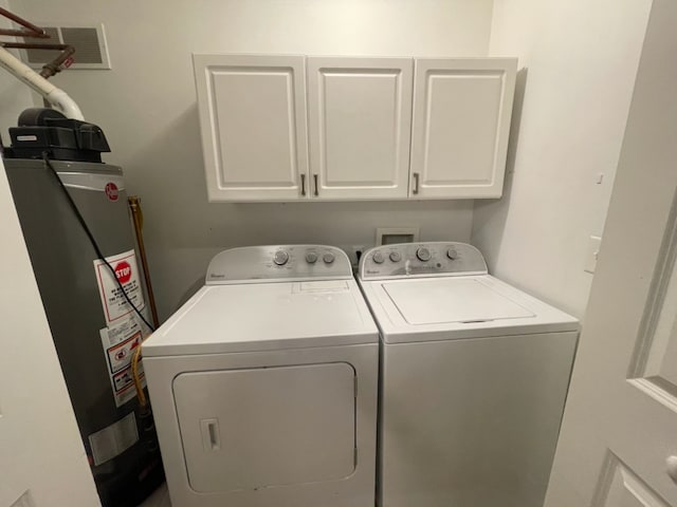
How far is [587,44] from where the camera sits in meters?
1.01

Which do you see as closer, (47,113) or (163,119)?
(47,113)

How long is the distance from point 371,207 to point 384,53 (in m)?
0.85

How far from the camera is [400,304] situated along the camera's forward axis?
1.19 metres

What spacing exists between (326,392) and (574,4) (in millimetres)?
1735

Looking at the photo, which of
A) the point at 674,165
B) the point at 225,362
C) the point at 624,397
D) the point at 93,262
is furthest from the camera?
the point at 93,262

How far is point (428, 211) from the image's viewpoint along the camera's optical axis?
5.83 ft

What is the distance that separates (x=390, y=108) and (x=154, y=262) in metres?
1.58

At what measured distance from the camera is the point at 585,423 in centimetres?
66

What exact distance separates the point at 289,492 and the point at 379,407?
0.48m

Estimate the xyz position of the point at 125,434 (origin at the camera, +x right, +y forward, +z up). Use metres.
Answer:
(-0.97, 1.27, -0.83)

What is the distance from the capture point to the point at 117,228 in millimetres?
1196

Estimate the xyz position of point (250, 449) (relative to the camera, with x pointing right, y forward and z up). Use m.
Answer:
(-0.32, 1.01, -0.72)

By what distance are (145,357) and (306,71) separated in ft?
4.19

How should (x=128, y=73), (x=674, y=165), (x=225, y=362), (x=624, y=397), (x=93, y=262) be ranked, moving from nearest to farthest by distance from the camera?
(x=674, y=165) → (x=624, y=397) → (x=225, y=362) → (x=93, y=262) → (x=128, y=73)

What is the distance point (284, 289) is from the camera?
1.36m

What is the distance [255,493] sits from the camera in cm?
107

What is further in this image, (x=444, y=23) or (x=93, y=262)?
(x=444, y=23)

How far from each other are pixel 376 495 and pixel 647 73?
161cm

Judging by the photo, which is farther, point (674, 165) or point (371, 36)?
point (371, 36)

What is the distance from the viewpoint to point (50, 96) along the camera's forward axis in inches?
47.2

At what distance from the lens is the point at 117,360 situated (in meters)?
1.20

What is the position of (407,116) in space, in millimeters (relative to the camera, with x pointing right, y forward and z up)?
(327, 1312, 646)
